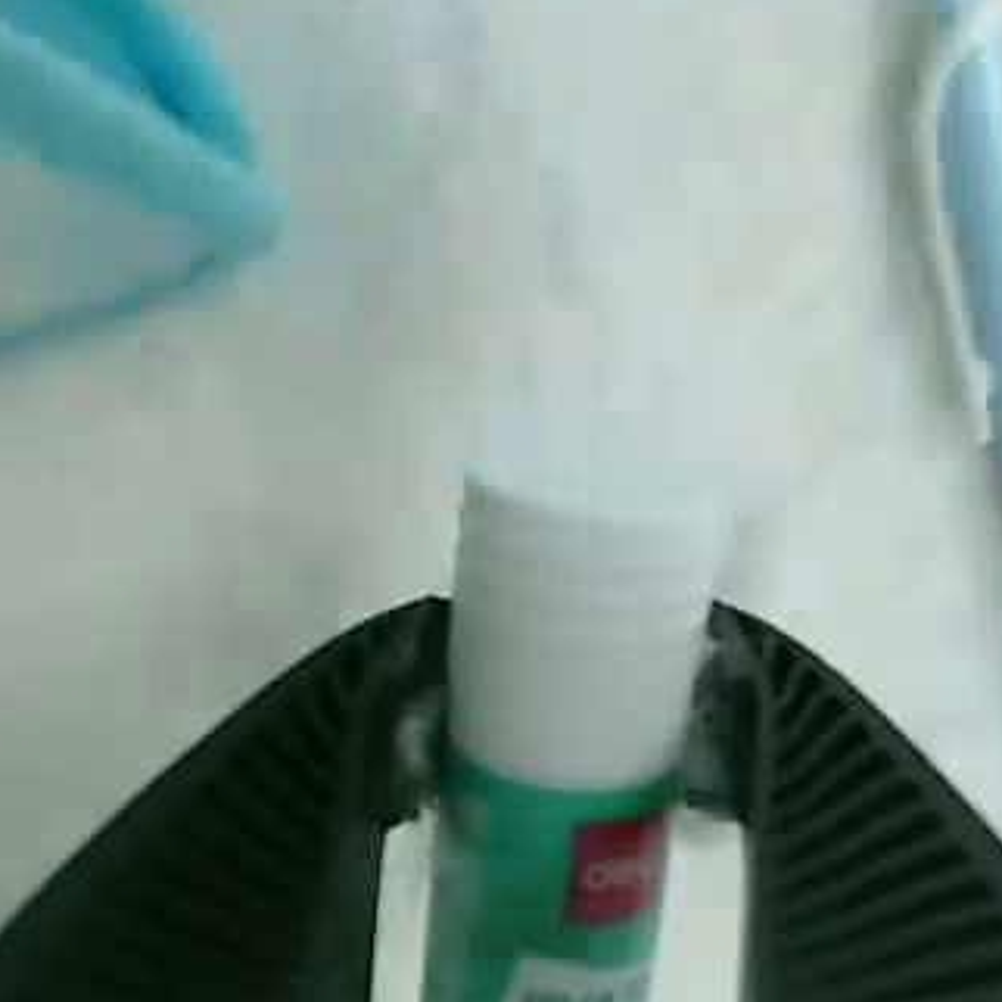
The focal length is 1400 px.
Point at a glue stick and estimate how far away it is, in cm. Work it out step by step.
Pixel: (583, 561)
Endpoints: (439, 826), (667, 854)
Apparent size = √((667 - 439)² + (854 - 826)²) = 230 px
Real size ≈ 2.1 cm
Depth = focal length · real size / apparent size = 1400 · 2.1 / 230 = 12.8 cm
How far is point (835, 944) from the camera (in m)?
0.095
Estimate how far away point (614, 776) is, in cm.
12.6
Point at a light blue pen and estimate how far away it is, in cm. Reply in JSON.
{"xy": [1000, 228], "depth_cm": 23.5}
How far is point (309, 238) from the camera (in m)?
0.240
